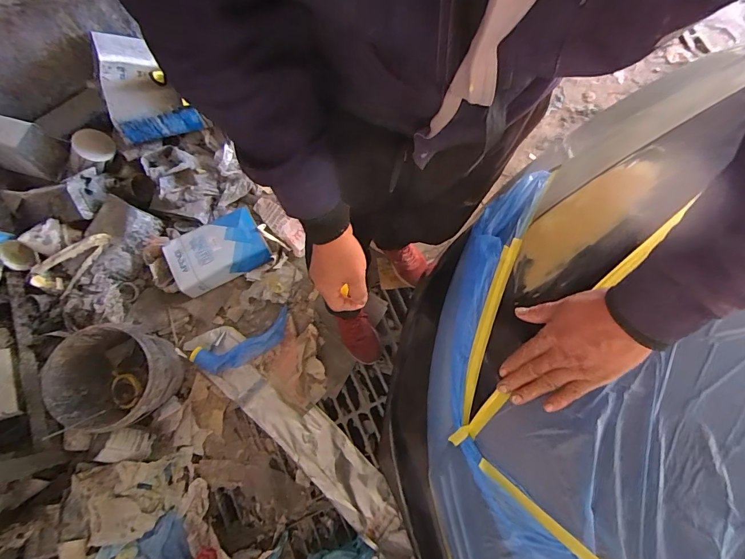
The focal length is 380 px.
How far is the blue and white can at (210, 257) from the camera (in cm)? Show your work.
Endpoints: (171, 274), (260, 232)
True span ≈ 31.9 cm
Span in pixels = √((260 - 171)² + (274 - 232)²) = 98 px
Depth = focal length × true span / span in pixels = 380 × 31.9 / 98 = 123.7 cm
